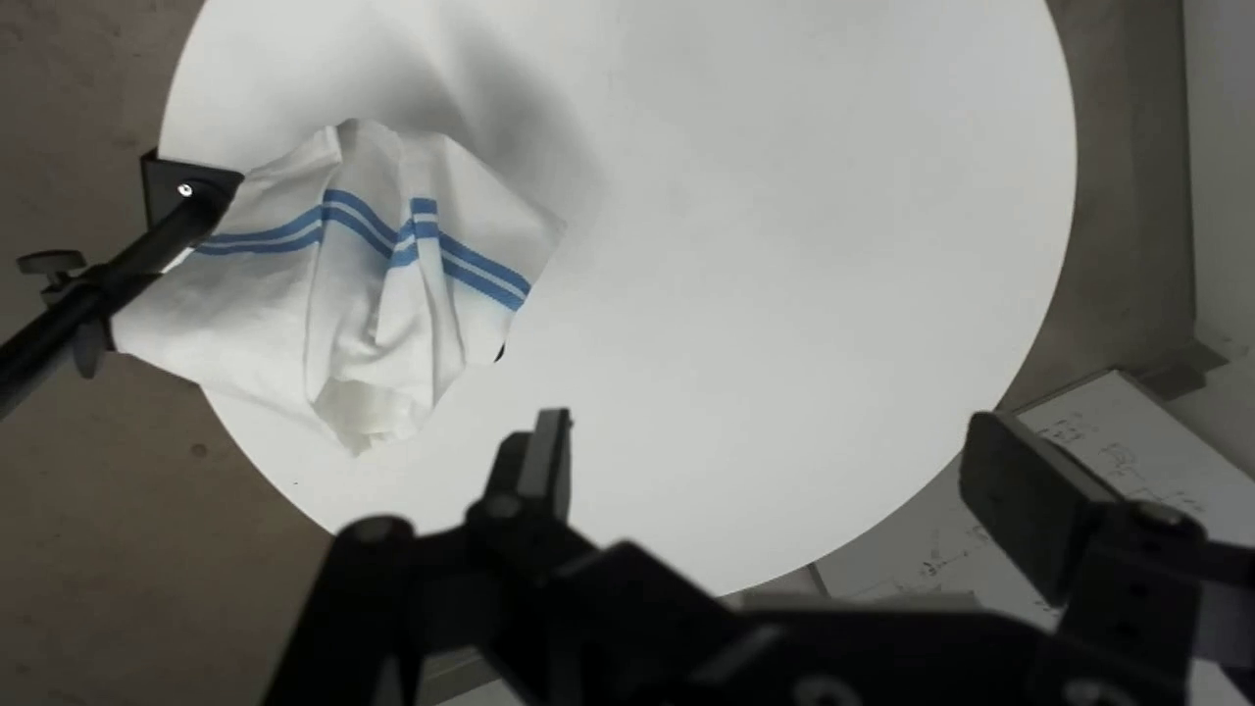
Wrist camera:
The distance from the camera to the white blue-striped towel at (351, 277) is 432 millimetres.
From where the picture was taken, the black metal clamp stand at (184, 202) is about 610 millimetres away.
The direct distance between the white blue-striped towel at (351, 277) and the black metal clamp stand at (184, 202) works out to 287 millimetres.
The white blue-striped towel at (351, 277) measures 204 millimetres across.
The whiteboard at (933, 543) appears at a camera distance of 1589 millimetres.
